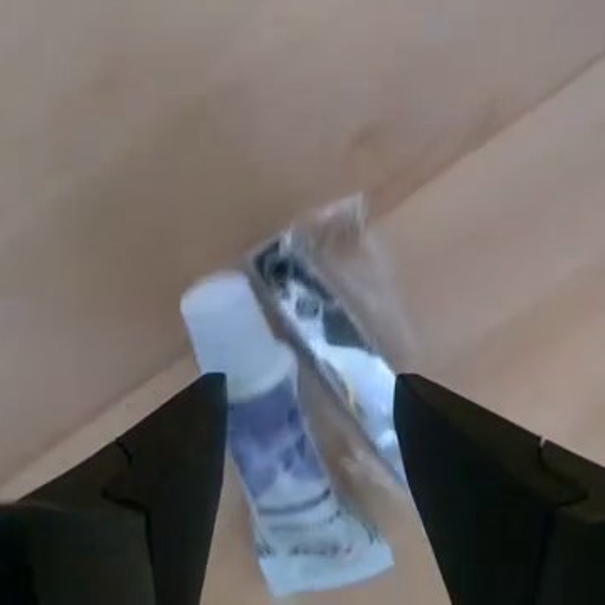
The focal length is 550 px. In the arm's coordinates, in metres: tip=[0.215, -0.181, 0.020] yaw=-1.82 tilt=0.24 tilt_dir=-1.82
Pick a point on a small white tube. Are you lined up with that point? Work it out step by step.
Small white tube: at (264, 441)
Spot straight below the gripper: (293, 368)
Gap right in the image ~ -0.007 m
Gap up in the image ~ -0.017 m
Image right, in the arm's axes = (cos(yaw), sin(yaw)) = (cos(-1.82), sin(-1.82)) = (-0.247, -0.969)
Image up, in the arm's axes = (-sin(yaw), cos(yaw)) = (0.969, -0.247)
Move = gap right * image right + gap up * image up = -0.007 * (-0.247, -0.969) + (-0.017) * (0.969, -0.247) = (-0.015, 0.011) m
Target = tip + move = (0.215, -0.181) + (-0.015, 0.011) = (0.200, -0.170) m
Distance to move = sqrt((-0.015)**2 + 0.011**2) = 0.019 m
Lined up (within 0.02 m)? 0.019 < 0.02, so yes
